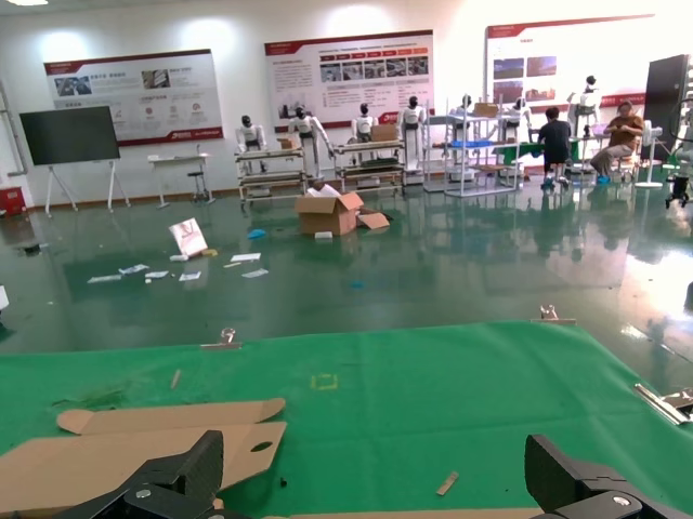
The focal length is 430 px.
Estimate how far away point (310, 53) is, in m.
6.327
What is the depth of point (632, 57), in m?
6.119
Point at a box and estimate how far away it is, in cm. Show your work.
Position in the image: (321, 215)
Endpoints: (298, 217), (356, 213)
Span in pixels = √((356 - 298)² + (217 - 213)²) = 58 px
True span ≈ 61.4 cm
Distance = focal length · true span / span in pixels = 430 · 61.4 / 58 = 455.2 cm
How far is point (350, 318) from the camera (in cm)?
281.4
